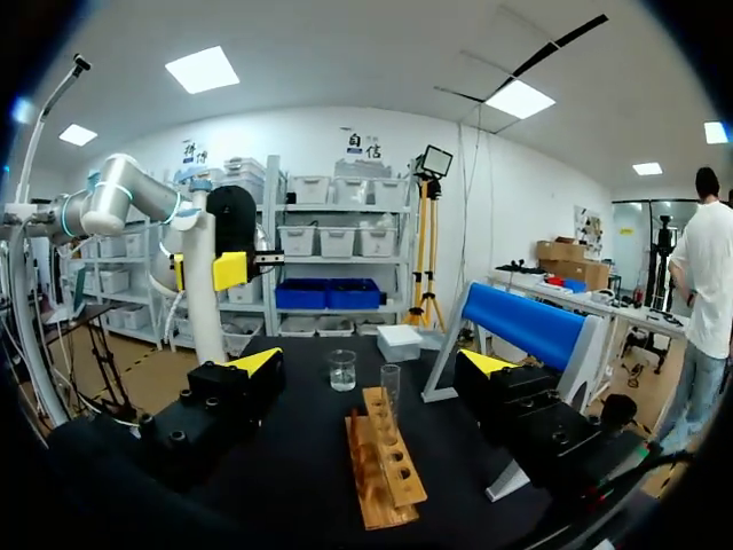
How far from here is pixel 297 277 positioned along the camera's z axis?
7.840 ft

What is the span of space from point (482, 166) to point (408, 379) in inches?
113.85

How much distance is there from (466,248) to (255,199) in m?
2.316

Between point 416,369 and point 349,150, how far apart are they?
2.322m

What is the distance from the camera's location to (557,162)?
2.843 metres

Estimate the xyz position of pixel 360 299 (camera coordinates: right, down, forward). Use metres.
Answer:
(-0.091, 0.250, 1.913)

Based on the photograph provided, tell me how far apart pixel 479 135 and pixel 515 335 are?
3.146 meters

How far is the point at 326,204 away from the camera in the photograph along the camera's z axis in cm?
190.3

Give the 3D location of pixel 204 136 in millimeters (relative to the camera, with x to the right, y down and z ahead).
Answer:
(-1961, -1539, 2017)

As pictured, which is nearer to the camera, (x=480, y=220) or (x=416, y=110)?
(x=416, y=110)

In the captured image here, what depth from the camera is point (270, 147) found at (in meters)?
2.190

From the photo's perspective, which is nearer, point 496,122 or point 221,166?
point 221,166

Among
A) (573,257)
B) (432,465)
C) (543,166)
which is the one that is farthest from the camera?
(543,166)

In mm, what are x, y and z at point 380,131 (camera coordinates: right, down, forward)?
(101, -1509, 2363)

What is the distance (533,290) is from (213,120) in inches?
150.96

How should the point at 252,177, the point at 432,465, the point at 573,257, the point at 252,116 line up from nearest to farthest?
the point at 432,465
the point at 252,177
the point at 252,116
the point at 573,257

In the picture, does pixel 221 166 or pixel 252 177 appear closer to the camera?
pixel 252 177

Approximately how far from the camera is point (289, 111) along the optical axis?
2.167 m

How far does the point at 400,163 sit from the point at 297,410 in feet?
8.261

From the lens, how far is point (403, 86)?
6.093 ft

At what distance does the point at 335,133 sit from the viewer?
7.499 ft

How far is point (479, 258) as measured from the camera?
273.1 centimetres

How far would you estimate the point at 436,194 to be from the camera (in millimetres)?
1999
